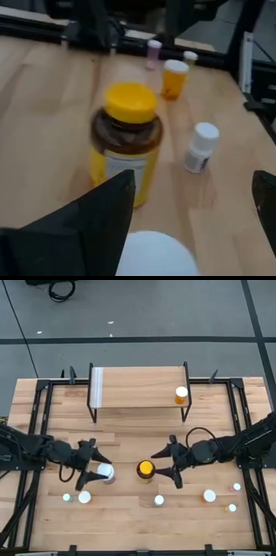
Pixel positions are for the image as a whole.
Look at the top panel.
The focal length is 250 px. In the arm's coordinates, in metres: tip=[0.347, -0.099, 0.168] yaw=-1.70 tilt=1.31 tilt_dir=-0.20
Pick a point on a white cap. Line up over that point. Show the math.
White cap: pixel (157, 253)
Spot straight below the gripper: (174, 242)
Error right in the picture ≈ -0.008 m
Error up in the picture ≈ -0.007 m
Picture right, in the arm's axes = (cos(yaw), sin(yaw)) = (cos(-1.70), sin(-1.70)) = (-0.129, -0.992)
Picture up, in the arm's axes = (-sin(yaw), cos(yaw)) = (0.992, -0.129)
Move = error right · picture right + error up · picture up = -0.008 · (-0.129, -0.992) + (-0.007) · (0.992, -0.129) = (-0.006, 0.009) m
New position = tip + move = (0.347, -0.099) + (-0.006, 0.009) = (0.341, -0.090) m
Length of the move = √((-0.006)² + 0.009²) = 0.011 m
Lined up before moving (within 0.02 m)? 0.011 < 0.02, so yes
